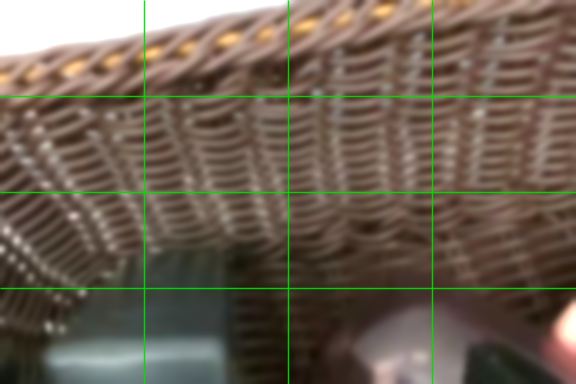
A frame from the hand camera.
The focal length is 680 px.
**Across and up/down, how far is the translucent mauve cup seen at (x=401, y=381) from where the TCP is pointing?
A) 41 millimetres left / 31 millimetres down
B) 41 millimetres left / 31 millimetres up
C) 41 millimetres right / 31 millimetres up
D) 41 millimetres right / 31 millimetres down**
D)

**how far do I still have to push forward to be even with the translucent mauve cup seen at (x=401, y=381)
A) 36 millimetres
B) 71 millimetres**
A)

